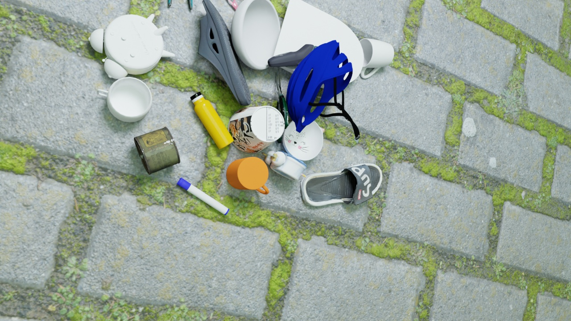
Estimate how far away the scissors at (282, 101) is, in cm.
107.3
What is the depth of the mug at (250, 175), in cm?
100.8
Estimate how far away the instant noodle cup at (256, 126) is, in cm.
100.9
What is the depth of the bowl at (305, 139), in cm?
109.2
